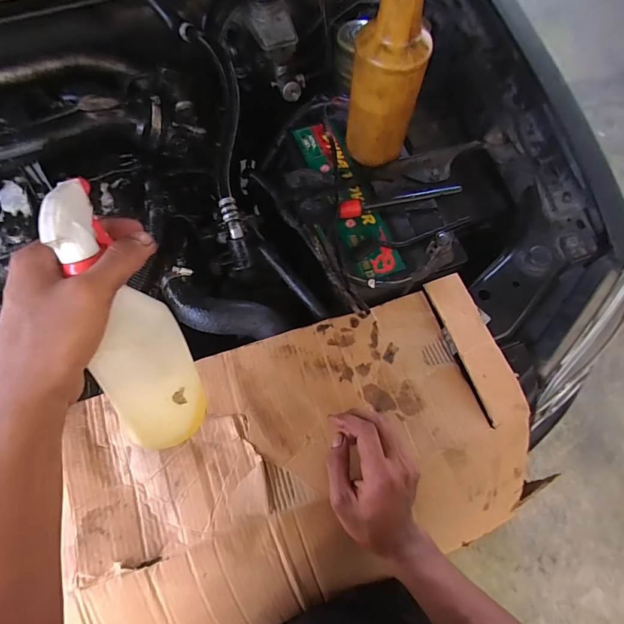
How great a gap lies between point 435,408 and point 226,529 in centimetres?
27.4

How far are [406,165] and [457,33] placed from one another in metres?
0.257

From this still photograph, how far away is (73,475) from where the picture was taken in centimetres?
41.9

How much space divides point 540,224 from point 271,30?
1.767ft

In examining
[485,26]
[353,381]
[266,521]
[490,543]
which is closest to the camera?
[266,521]

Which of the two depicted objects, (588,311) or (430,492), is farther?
(588,311)

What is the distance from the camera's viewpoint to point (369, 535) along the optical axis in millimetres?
379

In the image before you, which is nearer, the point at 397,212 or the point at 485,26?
the point at 397,212

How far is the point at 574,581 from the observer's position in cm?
145.8

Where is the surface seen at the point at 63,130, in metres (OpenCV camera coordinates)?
(-0.388, -0.284, 0.590)

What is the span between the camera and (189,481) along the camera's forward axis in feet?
1.396

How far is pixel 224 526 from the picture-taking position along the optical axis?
410mm

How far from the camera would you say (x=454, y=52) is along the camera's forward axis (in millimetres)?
616

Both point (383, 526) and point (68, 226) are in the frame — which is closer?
point (68, 226)

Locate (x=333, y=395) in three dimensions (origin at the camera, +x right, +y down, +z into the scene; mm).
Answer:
(27, 102, 461)

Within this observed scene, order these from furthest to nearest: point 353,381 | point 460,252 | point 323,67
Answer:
point 323,67 > point 460,252 > point 353,381

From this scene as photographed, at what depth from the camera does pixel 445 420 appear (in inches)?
17.96

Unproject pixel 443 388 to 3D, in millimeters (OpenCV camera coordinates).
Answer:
(163, 94, 468)

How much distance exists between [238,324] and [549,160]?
484 millimetres

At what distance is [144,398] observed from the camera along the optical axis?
11.61 inches

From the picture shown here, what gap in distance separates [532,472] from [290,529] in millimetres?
1444

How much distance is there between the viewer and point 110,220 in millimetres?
318

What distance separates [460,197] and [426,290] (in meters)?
0.265
